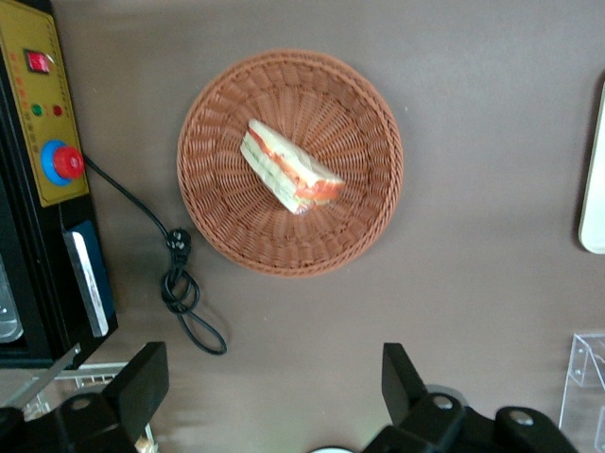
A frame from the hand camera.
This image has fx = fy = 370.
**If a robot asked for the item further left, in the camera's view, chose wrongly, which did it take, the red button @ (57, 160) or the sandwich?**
the sandwich

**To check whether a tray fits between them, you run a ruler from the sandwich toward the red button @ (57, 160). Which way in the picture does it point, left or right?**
left

